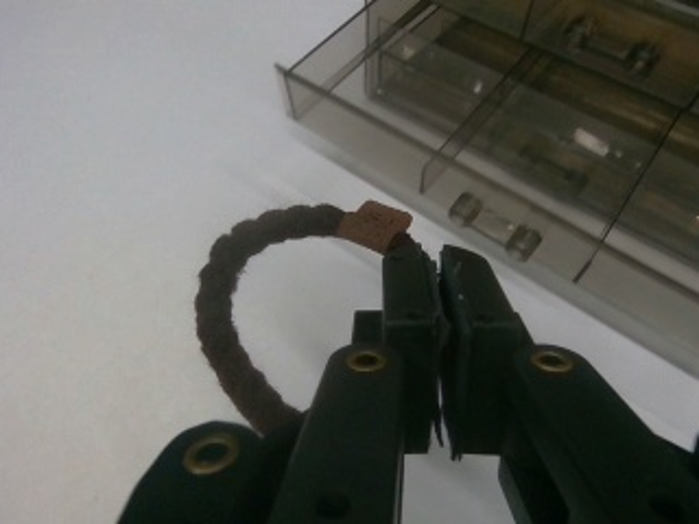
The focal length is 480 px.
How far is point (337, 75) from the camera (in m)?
0.227
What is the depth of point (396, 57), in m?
0.248
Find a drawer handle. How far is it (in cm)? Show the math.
Position in the image: (636, 55)
Edges: (566, 27), (652, 64)
Size in pixels = √((652 − 566)² + (64 − 27)²) = 94 px
Actual size ≈ 3.5 cm
Distance from the camera = focal length × actual size / size in pixels = 480 × 3.5 / 94 = 17.9 cm
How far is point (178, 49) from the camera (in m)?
0.308
